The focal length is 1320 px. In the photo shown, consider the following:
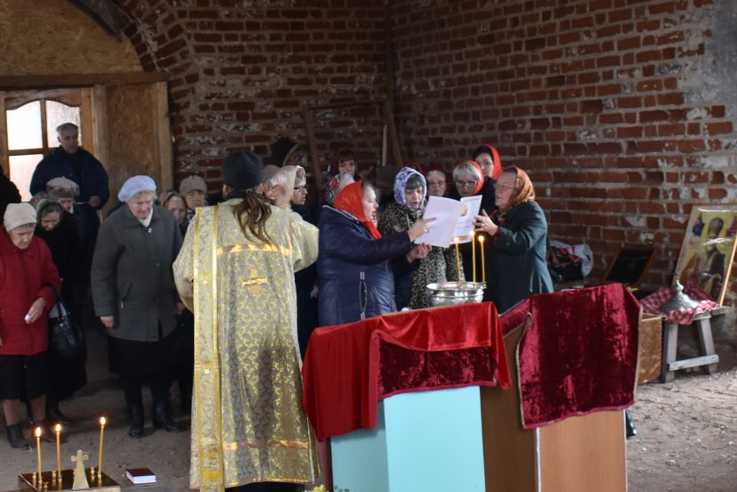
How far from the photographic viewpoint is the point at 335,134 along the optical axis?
12037mm

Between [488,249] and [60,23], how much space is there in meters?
5.68

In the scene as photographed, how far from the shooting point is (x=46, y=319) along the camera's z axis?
7.46 metres

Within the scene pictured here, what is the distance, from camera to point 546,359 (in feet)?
17.2

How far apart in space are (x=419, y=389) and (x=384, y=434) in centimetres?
21

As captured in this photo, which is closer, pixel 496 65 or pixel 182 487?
pixel 182 487

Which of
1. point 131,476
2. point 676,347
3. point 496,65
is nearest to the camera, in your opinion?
point 131,476

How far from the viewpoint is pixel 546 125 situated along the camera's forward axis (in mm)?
10235

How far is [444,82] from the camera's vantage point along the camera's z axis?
11.5 metres

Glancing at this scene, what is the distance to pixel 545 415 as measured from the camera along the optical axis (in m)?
5.23

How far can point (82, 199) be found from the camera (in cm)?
1032

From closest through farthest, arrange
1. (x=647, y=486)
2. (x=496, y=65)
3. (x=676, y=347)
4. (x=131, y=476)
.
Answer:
(x=131, y=476), (x=647, y=486), (x=676, y=347), (x=496, y=65)

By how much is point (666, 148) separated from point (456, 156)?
2.61 meters

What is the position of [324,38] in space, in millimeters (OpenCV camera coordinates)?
(-404, -1896, 11970)

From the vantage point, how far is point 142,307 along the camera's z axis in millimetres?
7477

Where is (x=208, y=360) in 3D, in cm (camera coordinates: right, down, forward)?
(-67, 48, 552)

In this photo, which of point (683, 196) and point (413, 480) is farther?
point (683, 196)

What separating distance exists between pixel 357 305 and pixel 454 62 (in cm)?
564

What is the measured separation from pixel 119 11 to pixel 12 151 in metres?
1.65

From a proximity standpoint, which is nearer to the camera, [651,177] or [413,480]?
[413,480]

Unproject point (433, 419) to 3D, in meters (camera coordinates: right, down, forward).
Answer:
(0.25, 0.66, 5.07)

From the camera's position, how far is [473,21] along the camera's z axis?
11.0 metres

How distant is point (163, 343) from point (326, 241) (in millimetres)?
2029
